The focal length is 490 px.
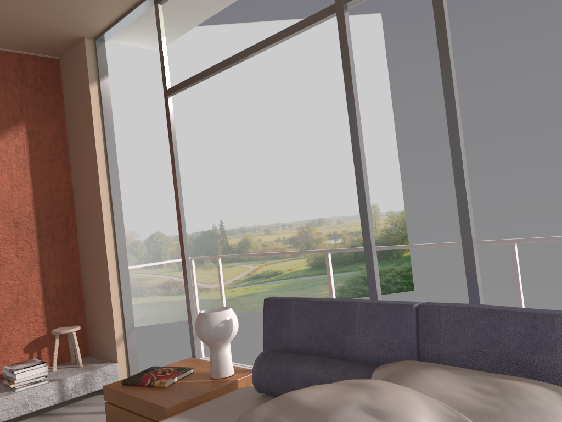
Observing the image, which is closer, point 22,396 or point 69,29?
point 22,396

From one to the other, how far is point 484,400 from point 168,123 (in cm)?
300

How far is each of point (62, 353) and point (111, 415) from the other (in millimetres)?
2263

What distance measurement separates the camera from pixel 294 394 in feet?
5.26

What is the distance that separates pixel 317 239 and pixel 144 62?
10.8 metres

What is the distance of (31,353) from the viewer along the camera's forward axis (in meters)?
4.30

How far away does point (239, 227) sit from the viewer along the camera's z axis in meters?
21.3

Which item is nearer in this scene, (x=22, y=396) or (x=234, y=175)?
(x=22, y=396)

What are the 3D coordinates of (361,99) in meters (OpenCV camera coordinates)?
(3.63, -5.02, 21.97)

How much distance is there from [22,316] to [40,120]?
179cm

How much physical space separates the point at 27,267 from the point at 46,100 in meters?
1.57

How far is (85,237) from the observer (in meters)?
4.56

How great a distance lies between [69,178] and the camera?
4.68 meters

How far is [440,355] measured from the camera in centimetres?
171

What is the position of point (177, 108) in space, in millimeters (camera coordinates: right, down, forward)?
(-4506, -4458, 21198)

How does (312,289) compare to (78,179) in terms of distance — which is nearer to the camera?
(78,179)

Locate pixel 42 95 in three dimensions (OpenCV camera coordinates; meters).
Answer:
(-2.25, -1.09, 4.58)

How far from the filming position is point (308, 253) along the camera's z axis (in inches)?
148

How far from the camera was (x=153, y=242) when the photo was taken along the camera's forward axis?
68.5 feet

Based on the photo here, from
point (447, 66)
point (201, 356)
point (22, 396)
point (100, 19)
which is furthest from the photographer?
point (201, 356)

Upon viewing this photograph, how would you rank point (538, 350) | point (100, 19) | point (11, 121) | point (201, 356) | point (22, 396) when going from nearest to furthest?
point (538, 350)
point (22, 396)
point (100, 19)
point (11, 121)
point (201, 356)

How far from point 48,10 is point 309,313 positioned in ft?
10.6

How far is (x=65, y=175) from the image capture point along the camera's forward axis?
4.66 meters
